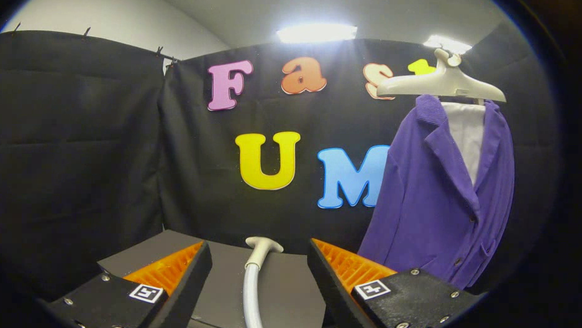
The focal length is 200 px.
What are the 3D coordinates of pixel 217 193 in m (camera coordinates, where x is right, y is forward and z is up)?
(-0.360, 0.947, -0.173)

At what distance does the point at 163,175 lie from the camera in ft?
3.036

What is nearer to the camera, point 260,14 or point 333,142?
point 333,142

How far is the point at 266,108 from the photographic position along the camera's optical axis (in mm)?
947

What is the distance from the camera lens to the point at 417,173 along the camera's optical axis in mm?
312

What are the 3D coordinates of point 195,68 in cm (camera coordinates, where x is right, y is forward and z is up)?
(-52.7, 95.9, 63.9)

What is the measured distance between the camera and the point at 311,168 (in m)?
0.911

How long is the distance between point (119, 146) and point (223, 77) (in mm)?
677

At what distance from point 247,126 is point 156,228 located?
0.799m

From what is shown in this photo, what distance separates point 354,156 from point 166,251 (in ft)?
2.666

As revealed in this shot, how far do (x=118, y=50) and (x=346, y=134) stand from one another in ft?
4.289

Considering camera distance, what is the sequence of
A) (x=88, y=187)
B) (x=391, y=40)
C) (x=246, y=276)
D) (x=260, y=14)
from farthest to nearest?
(x=260, y=14) → (x=391, y=40) → (x=88, y=187) → (x=246, y=276)

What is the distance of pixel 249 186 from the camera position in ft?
3.091

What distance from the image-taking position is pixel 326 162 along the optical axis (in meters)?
0.886

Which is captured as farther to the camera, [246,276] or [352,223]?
[352,223]

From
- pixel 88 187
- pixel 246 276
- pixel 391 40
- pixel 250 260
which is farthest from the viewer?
pixel 391 40

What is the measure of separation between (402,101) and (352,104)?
0.881 ft

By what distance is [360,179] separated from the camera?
0.860 meters

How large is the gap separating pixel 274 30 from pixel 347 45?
225.9cm

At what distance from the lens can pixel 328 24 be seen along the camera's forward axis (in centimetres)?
233.2

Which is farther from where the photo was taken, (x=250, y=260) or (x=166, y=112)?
(x=166, y=112)

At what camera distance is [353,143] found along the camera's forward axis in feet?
2.867

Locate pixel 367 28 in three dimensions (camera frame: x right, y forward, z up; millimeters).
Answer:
(1321, 2309, 2342)
